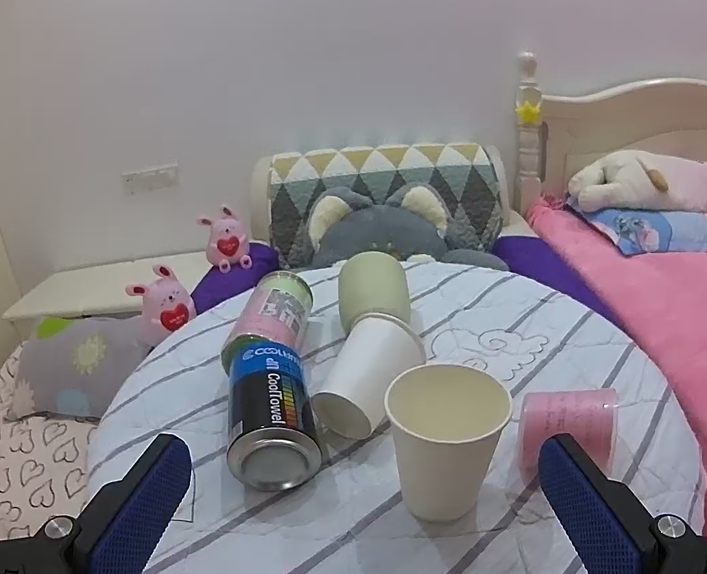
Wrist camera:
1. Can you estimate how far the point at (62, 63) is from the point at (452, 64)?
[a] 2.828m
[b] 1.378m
b
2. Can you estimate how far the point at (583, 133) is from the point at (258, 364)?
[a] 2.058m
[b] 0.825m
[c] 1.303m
c
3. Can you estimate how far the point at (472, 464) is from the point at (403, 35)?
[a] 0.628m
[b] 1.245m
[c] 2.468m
b
